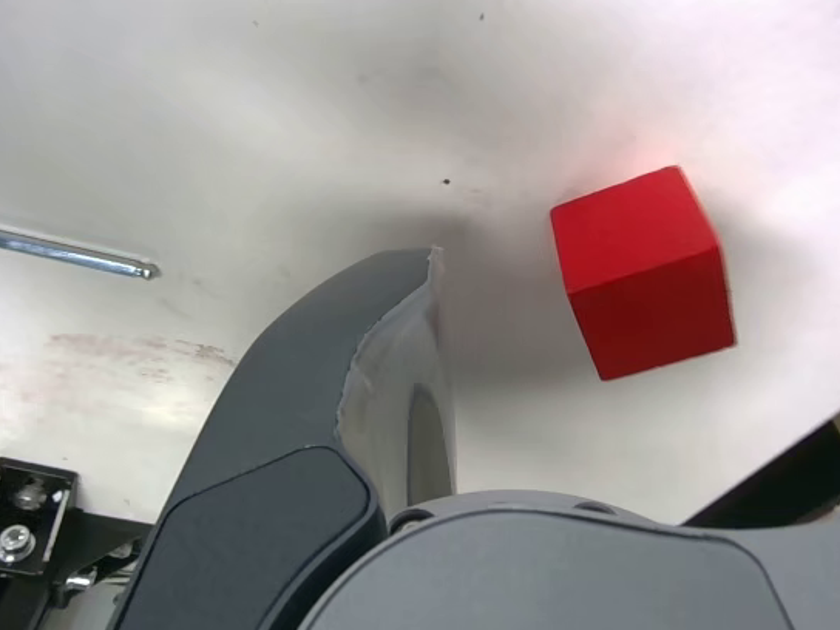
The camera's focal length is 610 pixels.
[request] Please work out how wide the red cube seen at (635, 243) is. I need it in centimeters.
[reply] ~3.7 centimeters
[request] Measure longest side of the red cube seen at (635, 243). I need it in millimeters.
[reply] ~53 millimeters
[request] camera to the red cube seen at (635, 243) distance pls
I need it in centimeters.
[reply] ~15.8 centimeters
